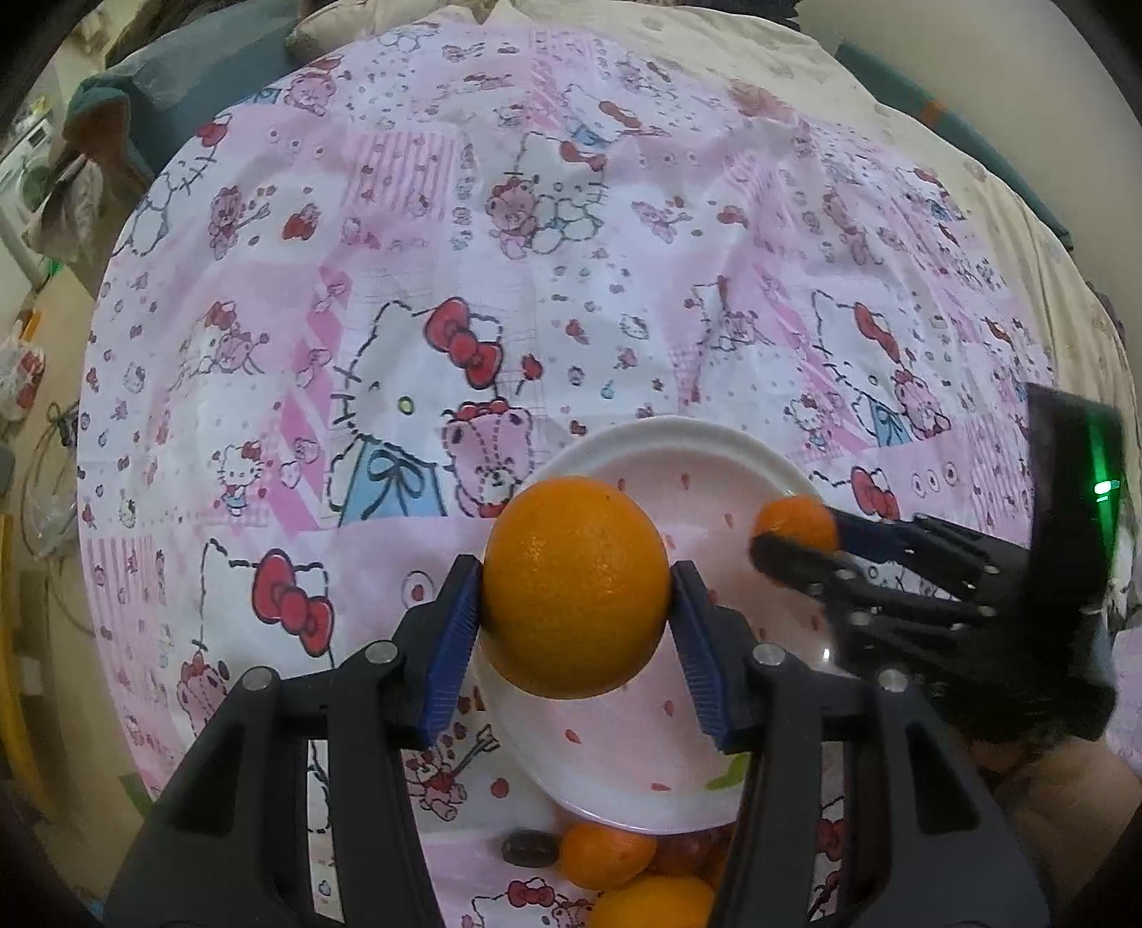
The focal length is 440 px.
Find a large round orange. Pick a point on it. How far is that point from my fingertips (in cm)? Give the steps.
Where the fingertips would meet: pixel (573, 573), depth: about 13.1 cm
Large round orange: pixel (577, 568), depth: about 9.7 cm
Forward = object depth - fingertip depth = 9.7 - 13.1 = -3.4 cm
Right of the fingertips: about 0.1 cm
Down from the fingertips: about -1.0 cm
Distance = sqrt(forward^2 + right^2 + down^2) = sqrt((-3.4)^2 + 0.1^2 + (-1.0)^2) = 3.5 cm
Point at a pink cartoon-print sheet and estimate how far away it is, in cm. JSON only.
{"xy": [454, 253], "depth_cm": 25.9}
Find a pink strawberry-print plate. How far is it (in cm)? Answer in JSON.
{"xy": [628, 759], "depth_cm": 16.3}
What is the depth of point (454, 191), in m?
0.28
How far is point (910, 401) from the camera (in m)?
0.27
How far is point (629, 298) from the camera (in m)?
0.25
